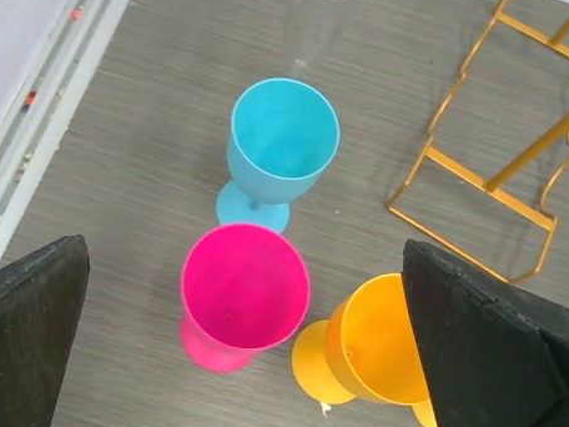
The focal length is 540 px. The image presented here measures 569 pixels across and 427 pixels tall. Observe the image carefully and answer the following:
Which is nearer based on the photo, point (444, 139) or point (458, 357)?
point (458, 357)

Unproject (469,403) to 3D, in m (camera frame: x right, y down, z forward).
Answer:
(0.036, 0.037, 0.110)

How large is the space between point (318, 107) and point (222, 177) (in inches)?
6.69

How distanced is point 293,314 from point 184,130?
278 millimetres

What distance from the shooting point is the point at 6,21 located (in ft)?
1.67

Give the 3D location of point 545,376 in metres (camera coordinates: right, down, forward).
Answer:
(0.038, 0.024, 0.082)

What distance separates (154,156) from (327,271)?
210 millimetres

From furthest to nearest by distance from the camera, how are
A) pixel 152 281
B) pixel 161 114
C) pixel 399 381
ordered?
pixel 161 114
pixel 152 281
pixel 399 381

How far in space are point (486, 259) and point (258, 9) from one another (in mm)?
386

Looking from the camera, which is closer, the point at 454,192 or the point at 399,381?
the point at 399,381

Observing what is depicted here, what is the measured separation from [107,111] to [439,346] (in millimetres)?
501

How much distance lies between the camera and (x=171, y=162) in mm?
546

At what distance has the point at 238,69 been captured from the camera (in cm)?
60.4

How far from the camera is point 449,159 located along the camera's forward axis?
0.56 meters

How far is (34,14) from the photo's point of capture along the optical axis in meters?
0.56

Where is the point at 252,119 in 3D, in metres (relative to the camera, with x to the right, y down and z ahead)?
(-0.026, -0.076, 0.431)

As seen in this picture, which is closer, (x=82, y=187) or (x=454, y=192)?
(x=82, y=187)

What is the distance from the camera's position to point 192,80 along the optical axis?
0.59m

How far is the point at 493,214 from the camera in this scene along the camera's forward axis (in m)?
0.60

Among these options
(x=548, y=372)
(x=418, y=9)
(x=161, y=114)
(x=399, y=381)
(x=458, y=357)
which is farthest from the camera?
(x=418, y=9)

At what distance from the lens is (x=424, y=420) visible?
0.50 m

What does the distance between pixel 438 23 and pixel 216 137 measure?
1.109ft

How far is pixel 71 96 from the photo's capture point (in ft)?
1.81
